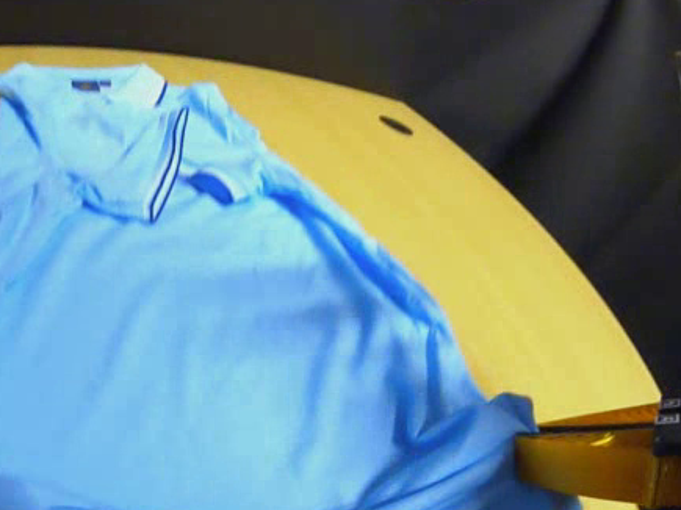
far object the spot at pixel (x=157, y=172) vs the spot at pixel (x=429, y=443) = spot at pixel (x=157, y=172)
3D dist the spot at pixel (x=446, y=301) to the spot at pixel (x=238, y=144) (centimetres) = 22.4
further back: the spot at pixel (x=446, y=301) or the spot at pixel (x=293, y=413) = spot at pixel (x=446, y=301)
